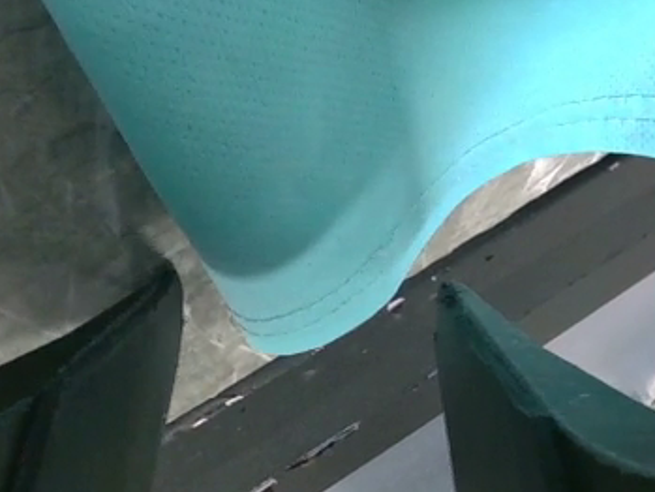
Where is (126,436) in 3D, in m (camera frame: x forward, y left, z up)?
(0.114, 0.031, -0.029)

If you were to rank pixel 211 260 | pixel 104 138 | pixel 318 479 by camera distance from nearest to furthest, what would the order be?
pixel 104 138, pixel 211 260, pixel 318 479

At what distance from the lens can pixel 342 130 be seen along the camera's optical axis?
0.12 m

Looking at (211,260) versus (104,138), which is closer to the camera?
(104,138)

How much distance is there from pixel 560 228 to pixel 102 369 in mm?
168

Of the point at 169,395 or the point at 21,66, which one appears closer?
the point at 21,66

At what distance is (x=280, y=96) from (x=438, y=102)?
0.118 feet

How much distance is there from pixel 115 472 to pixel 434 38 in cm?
8.3

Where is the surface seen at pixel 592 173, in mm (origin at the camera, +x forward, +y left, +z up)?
(218, -79, 22)

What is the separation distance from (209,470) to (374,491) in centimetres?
15.0

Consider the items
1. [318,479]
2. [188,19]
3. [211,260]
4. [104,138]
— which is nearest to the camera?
[188,19]

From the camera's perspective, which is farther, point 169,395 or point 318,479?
point 318,479

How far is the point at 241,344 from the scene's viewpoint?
7.32 inches

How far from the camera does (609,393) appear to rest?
0.09 m

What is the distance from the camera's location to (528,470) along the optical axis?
7.9cm

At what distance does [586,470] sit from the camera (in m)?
0.06

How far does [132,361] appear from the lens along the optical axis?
116 millimetres

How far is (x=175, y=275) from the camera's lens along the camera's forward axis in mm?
147

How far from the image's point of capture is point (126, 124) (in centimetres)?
10.4

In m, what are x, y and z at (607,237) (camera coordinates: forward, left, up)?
(0.258, -0.099, 0.003)

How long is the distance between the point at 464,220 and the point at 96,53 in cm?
12.6

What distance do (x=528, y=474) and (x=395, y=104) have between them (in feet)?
0.22

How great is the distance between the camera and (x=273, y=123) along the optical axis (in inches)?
4.40
